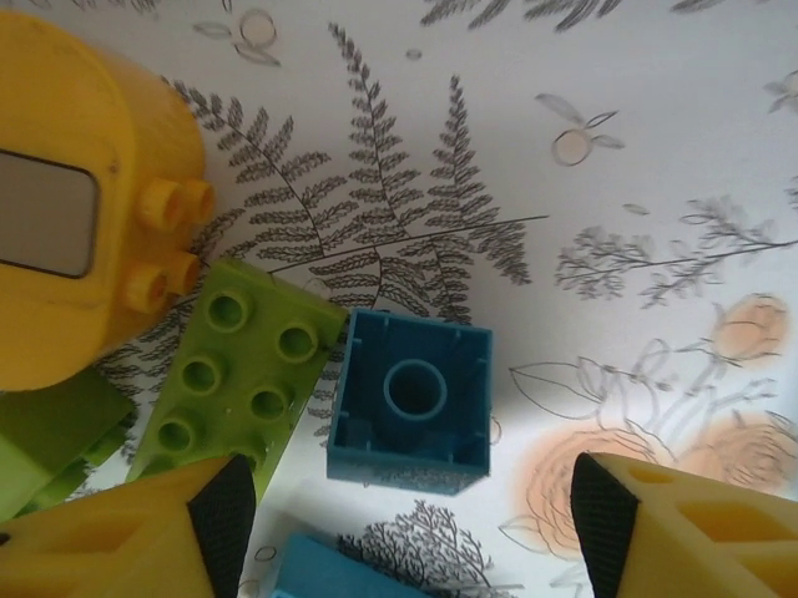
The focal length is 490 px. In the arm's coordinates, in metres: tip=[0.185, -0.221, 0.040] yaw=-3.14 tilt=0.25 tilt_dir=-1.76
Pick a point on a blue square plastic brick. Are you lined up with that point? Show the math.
Blue square plastic brick: at (410, 401)
Spot straight below the gripper: (412, 475)
Error right in the picture ≈ 0.000 m
Error up in the picture ≈ 0.008 m
Picture right, in the arm's axes = (cos(yaw), sin(yaw)) = (cos(-3.14), sin(-3.14)) = (-1.000, -0.002)
Picture up, in the arm's axes = (-sin(yaw), cos(yaw)) = (0.002, -1.000)
Move = error right × picture right + error up × picture up = 0.000 × (-1.000, -0.002) + 0.008 × (0.002, -1.000) = (0.000, -0.008) m
New position = tip + move = (0.185, -0.221) + (0.000, -0.008) = (0.185, -0.229) m
Distance to move = √(0.000² + (-0.008)²) = 0.008 m
Lined up (within 0.02 m)? 0.008 < 0.02, so yes
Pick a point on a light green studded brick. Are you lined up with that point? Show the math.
Light green studded brick: at (238, 366)
Spot straight below the gripper: (412, 475)
Error right in the picture ≈ -0.038 m
Error up in the picture ≈ 0.017 m
Picture right, in the arm's axes = (cos(yaw), sin(yaw)) = (cos(-3.14), sin(-3.14)) = (-1.000, -0.002)
Picture up, in the arm's axes = (-sin(yaw), cos(yaw)) = (0.002, -1.000)
Move = error right × picture right + error up × picture up = -0.038 × (-1.000, -0.002) + 0.017 × (0.002, -1.000) = (0.038, -0.017) m
New position = tip + move = (0.185, -0.221) + (0.038, -0.017) = (0.223, -0.238) m
Distance to move = √(0.038² + (-0.017)²) = 0.042 m
Lined up (within 0.02 m)? 0.042 ≥ 0.02, so no
